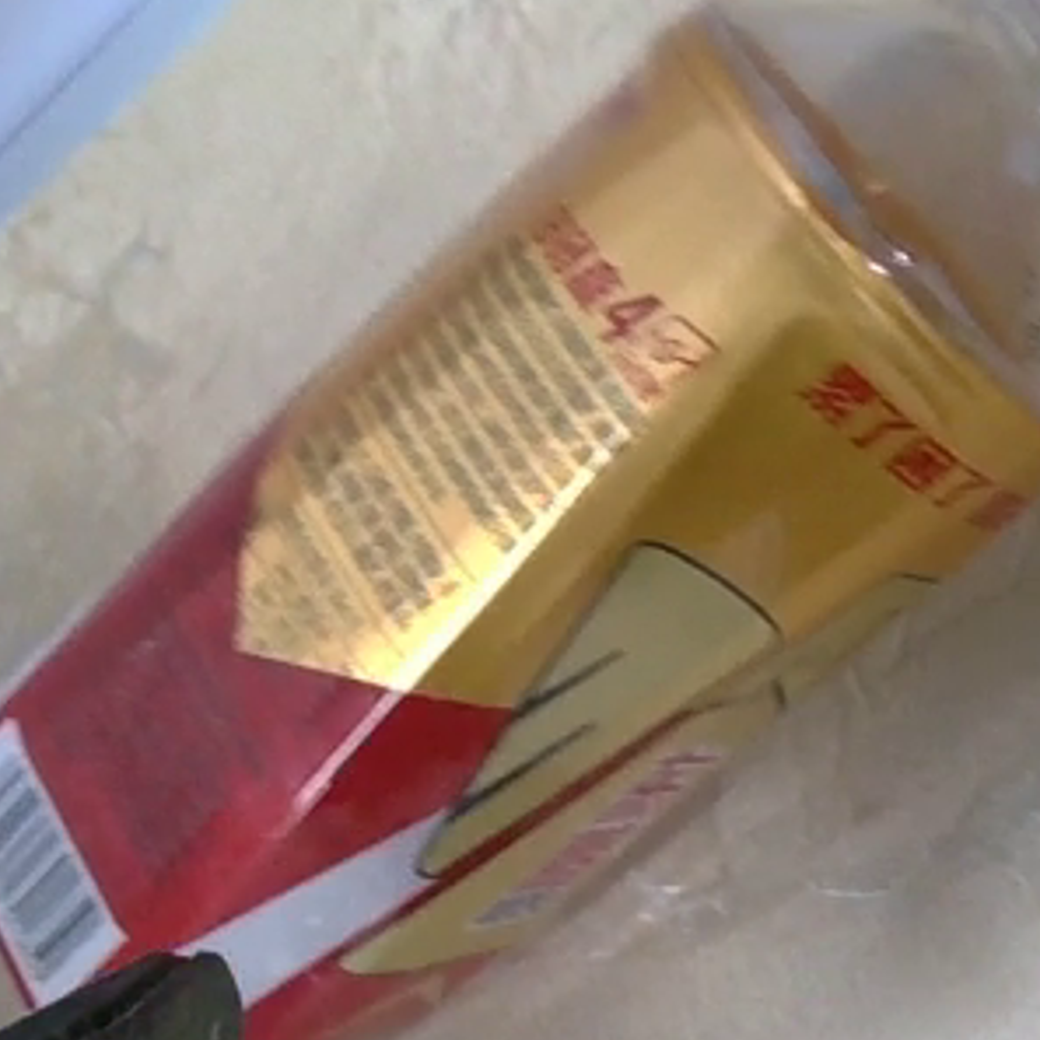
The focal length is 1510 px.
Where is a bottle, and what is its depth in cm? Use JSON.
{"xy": [702, 404], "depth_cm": 14.6}
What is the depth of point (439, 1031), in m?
0.239
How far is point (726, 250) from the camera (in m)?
0.143
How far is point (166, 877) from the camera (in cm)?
17.3
